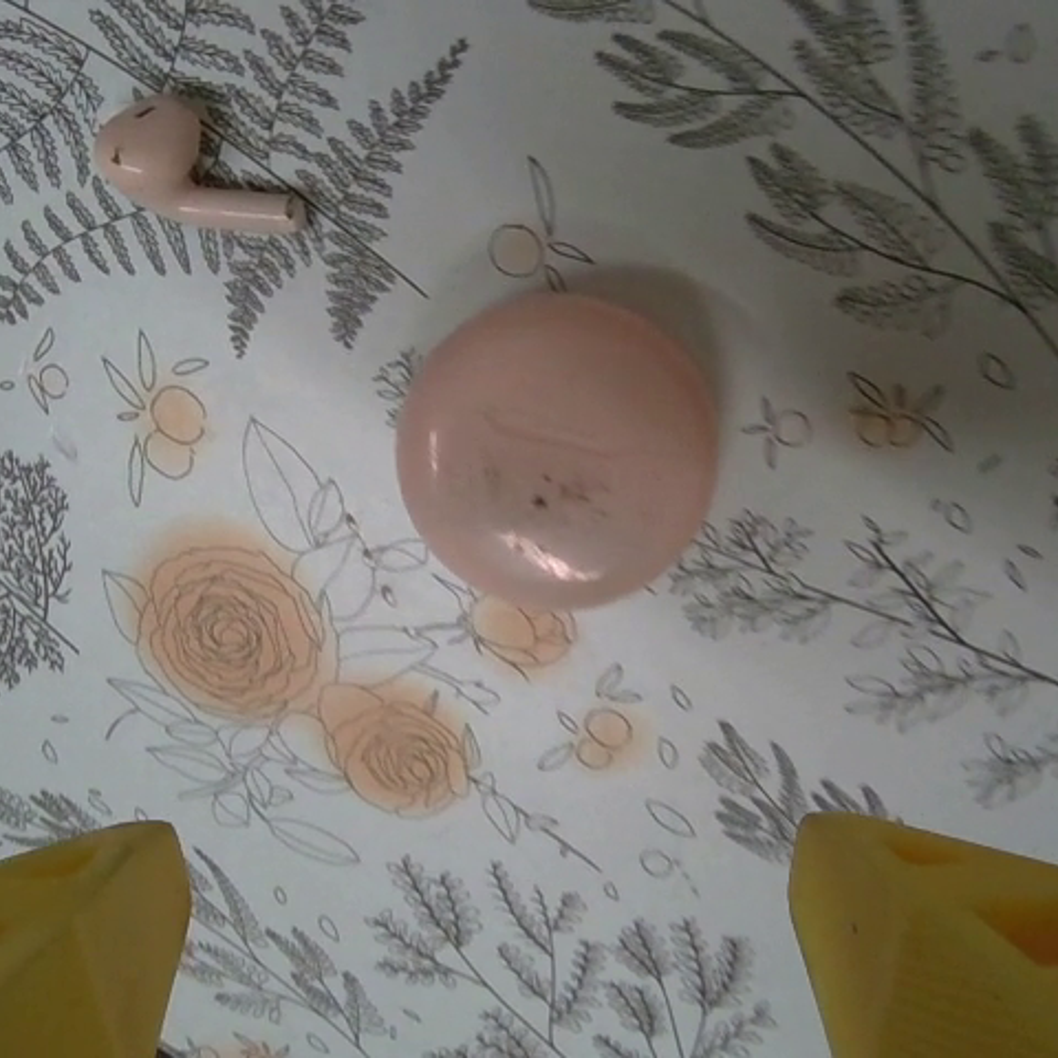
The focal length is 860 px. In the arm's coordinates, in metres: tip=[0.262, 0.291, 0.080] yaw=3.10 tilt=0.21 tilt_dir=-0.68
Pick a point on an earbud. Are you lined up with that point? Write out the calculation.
Earbud: at (146, 144)
Going straight down, the gripper lands at: (544, 612)
Gap right in the picture ≈ -0.060 m
Gap up in the picture ≈ 0.079 m
Picture right, in the arm's axes = (cos(yaw), sin(yaw)) = (cos(3.10), sin(3.10)) = (-0.999, 0.042)
Picture up, in the arm's axes = (-sin(yaw), cos(yaw)) = (-0.042, -0.999)
Move = gap right × picture right + gap up × picture up = -0.060 × (-0.999, 0.042) + 0.079 × (-0.042, -0.999) = (0.057, -0.081) m
Target = tip + move = (0.262, 0.291) + (0.057, -0.081) = (0.319, 0.210) m
Length of the move = √(0.057² + (-0.081)²) = 0.099 m
Lined up (within 0.02 m)? 0.099 ≥ 0.02, so no
